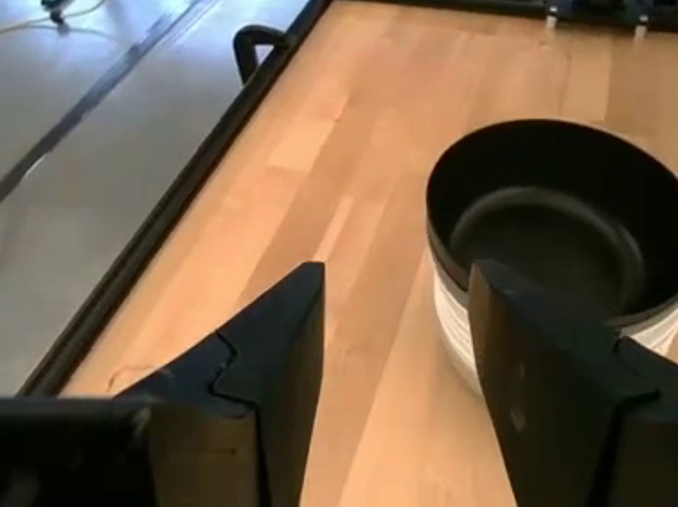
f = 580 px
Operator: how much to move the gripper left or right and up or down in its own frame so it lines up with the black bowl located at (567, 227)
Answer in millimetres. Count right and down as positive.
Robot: (137, 102)
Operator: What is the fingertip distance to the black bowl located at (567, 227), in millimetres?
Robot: 313
